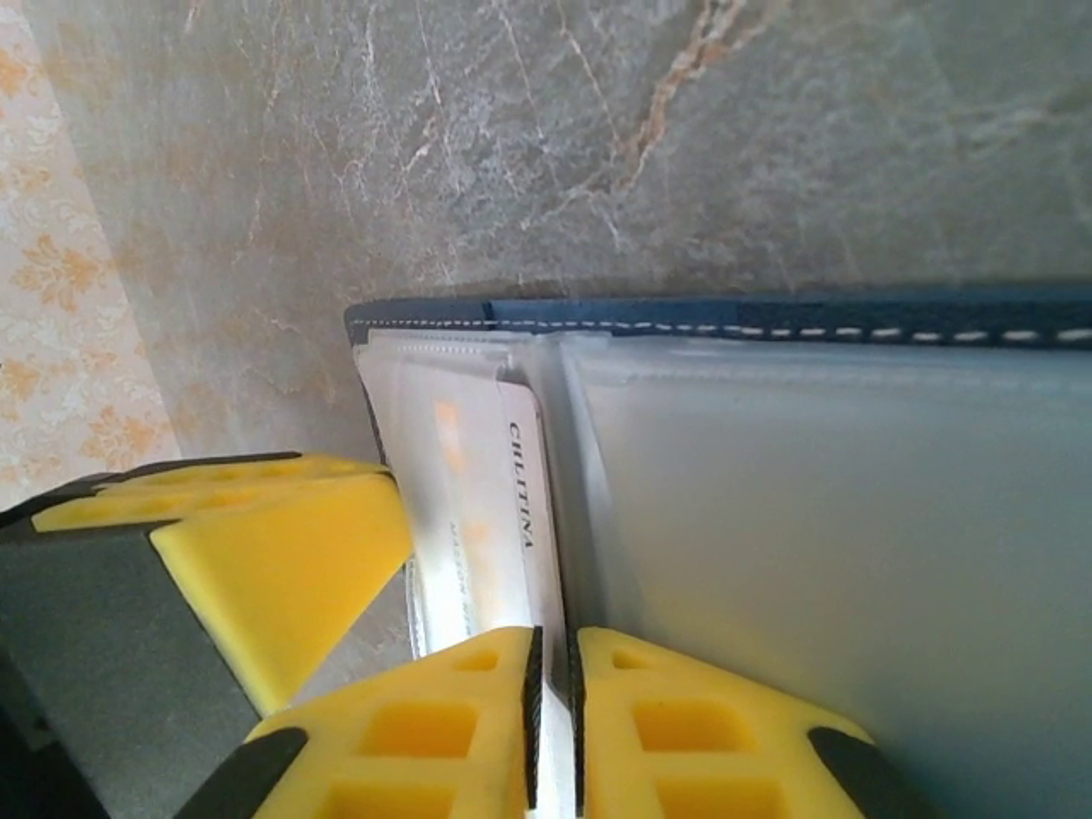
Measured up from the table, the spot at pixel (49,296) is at 42 millimetres.
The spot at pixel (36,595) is 67 millimetres above the table.
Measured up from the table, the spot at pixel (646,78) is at 0 millimetres.
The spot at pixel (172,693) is 56 millimetres above the table.
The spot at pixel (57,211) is 18 millimetres above the table.
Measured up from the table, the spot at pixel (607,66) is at 0 millimetres.
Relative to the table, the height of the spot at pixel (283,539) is 34 millimetres.
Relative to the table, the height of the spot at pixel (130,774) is 65 millimetres.
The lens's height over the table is 54 millimetres.
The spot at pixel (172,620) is 52 millimetres above the table.
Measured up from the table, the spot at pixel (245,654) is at 45 millimetres.
